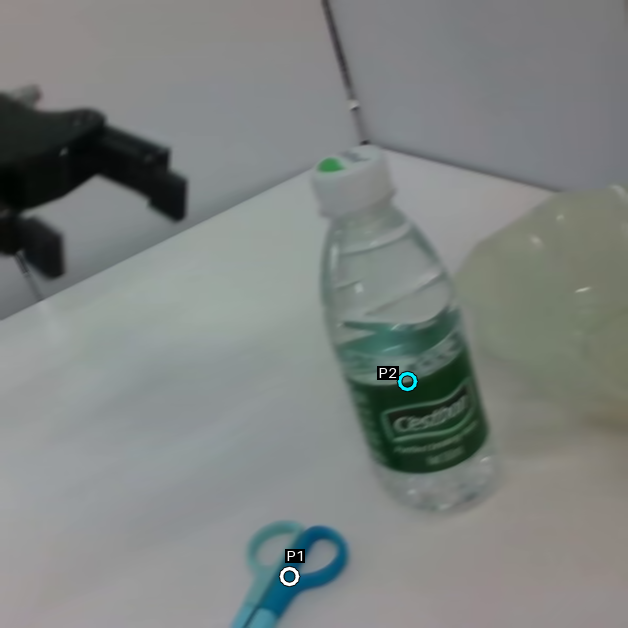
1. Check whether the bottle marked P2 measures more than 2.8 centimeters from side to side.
Yes.
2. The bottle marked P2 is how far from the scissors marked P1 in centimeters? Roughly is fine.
Straight line: 11 centimeters.
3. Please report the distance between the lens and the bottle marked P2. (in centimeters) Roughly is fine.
Depth: 35 centimeters.
